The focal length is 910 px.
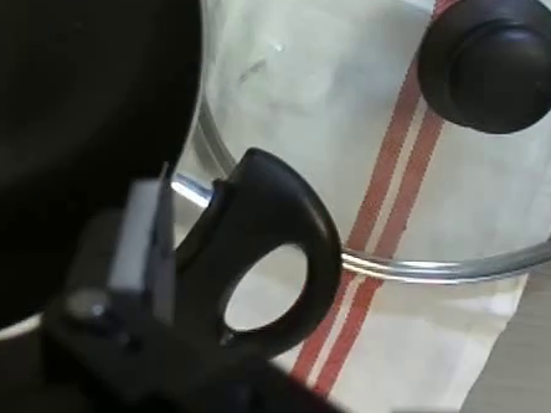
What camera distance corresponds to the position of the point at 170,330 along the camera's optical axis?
0.374ft

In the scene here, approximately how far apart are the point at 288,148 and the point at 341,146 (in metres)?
0.025

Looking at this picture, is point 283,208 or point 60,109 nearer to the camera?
point 283,208

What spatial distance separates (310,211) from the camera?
318mm

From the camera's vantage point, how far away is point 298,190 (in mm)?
317

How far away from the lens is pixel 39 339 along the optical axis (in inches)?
4.60

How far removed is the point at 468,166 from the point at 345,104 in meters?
0.069

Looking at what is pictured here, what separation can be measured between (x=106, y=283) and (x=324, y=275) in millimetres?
207

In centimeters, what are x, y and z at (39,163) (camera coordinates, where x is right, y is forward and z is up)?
(-10.8, 41.3, 2.0)

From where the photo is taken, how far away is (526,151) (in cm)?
43.4

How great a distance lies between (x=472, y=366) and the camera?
502 millimetres

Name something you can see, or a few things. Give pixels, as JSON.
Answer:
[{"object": "see-through lid", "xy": [506, 62]}]

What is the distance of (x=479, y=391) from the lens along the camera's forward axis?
0.513 metres

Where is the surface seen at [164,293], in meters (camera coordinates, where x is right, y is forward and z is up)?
(-0.016, 0.132, -0.012)

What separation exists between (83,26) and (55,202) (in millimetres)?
80

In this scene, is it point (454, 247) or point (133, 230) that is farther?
point (454, 247)

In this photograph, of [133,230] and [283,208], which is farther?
[283,208]

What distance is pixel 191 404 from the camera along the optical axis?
0.093 meters
